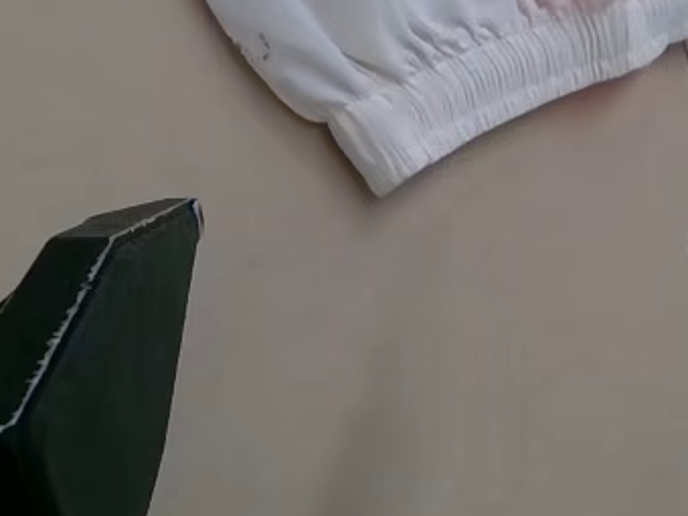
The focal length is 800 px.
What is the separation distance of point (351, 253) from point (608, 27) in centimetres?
12.8

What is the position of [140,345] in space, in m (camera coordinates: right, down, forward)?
(-0.020, 0.008, 0.080)

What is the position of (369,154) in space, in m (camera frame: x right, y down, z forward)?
(0.007, -0.027, 0.204)

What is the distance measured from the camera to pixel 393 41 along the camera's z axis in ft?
0.690

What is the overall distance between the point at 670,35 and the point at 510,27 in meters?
0.088

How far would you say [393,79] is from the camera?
0.211 m

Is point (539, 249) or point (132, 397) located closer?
point (132, 397)

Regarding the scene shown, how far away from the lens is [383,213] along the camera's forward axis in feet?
0.718

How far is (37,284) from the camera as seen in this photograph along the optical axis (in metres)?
0.069

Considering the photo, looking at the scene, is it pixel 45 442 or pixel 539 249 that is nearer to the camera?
pixel 45 442

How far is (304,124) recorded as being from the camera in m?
0.212

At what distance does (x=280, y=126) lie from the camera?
20.8cm

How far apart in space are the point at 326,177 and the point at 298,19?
42 mm

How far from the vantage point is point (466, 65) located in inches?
9.00

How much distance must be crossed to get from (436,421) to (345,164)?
2.85 inches

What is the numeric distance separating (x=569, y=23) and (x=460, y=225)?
81 millimetres

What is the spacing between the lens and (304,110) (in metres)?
0.203

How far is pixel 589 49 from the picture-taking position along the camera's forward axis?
0.847 feet

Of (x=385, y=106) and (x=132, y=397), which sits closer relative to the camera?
(x=132, y=397)

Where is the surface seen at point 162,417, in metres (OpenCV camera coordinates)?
(-0.019, 0.017, 0.088)
